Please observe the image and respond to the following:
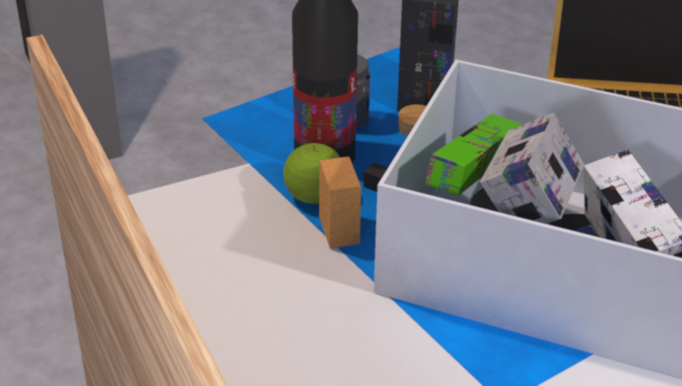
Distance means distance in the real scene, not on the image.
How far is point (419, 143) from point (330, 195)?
130 mm

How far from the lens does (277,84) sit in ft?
11.276

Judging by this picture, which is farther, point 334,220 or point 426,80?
point 426,80

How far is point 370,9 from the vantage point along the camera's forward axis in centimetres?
378.1

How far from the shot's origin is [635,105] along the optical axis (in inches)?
61.25

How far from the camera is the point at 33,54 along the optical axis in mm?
1451

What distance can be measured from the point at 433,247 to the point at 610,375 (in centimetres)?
25.3

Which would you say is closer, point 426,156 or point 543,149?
point 543,149

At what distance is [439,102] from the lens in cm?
157.5

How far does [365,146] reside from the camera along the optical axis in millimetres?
1755

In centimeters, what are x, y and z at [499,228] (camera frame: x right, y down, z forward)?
(18.1, 4.1, 137.4)

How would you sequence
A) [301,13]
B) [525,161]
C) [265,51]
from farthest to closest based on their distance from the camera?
[265,51]
[301,13]
[525,161]

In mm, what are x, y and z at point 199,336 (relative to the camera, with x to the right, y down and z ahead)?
(-126, 127, 1071)

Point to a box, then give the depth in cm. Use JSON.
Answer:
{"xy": [339, 202], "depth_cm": 153.1}

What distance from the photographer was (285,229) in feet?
5.272

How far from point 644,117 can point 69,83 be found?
5.786 ft

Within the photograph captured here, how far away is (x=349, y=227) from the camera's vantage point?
1.561m

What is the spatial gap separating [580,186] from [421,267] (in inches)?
12.88
